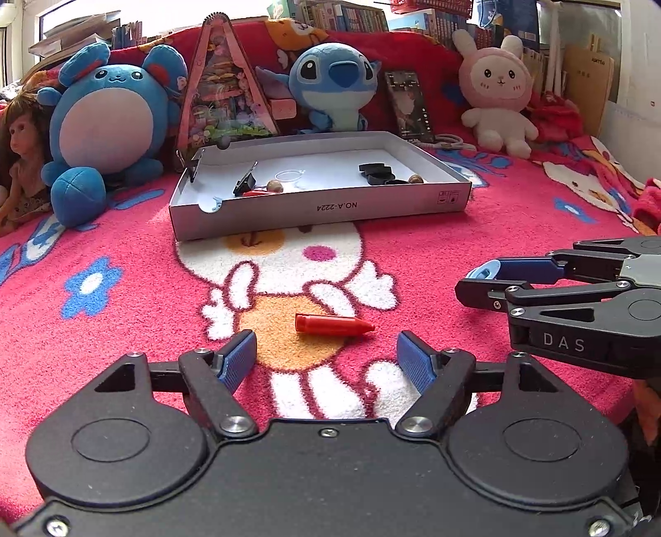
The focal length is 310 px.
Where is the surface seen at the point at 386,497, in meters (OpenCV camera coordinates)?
(0.010, 0.040, 0.040)

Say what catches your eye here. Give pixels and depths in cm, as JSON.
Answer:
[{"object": "white box", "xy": [322, 209], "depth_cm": 27.3}, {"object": "red crayon", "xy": [333, 324], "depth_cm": 17.3}]

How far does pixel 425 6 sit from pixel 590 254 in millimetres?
679

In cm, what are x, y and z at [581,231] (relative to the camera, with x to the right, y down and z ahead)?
(31.8, -3.6, 29.0)

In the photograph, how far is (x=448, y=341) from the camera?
0.18 m

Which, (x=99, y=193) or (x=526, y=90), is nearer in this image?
(x=99, y=193)

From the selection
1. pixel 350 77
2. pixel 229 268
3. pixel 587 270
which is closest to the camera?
pixel 587 270

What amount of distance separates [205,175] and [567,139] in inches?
30.32

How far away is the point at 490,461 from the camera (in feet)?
0.14

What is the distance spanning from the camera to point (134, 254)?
24.1 cm

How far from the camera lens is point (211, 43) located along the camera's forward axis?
0.35 m

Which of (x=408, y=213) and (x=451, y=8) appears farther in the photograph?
(x=451, y=8)

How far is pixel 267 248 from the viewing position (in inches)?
9.91

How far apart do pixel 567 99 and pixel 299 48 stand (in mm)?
705

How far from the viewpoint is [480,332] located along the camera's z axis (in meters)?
0.18

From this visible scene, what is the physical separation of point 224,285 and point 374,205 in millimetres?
154

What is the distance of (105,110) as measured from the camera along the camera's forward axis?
0.30m

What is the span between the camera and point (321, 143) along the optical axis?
460mm
